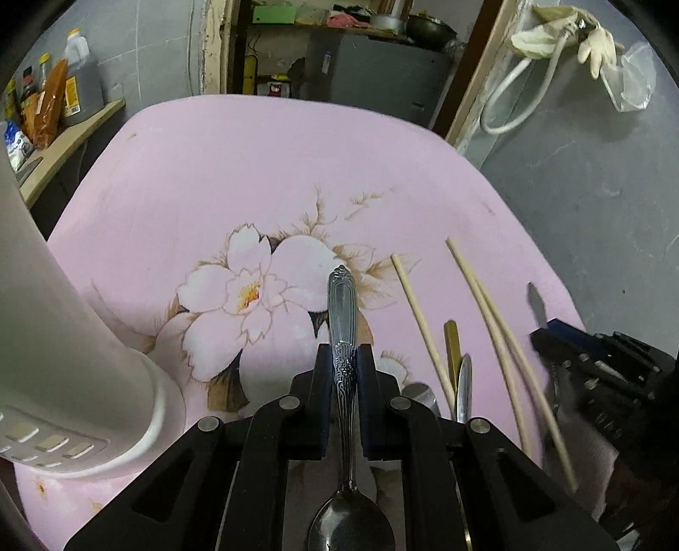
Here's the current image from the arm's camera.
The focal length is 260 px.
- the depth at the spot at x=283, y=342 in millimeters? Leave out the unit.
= 122
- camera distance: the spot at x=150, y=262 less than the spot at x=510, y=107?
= Yes
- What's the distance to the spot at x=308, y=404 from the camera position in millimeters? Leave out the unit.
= 79
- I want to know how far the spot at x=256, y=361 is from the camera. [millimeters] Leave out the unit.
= 114
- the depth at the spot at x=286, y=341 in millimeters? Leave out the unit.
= 123
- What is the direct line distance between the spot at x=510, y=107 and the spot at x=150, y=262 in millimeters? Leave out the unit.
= 925
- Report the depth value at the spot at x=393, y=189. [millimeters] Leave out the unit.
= 213
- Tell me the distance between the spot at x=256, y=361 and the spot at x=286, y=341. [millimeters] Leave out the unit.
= 18
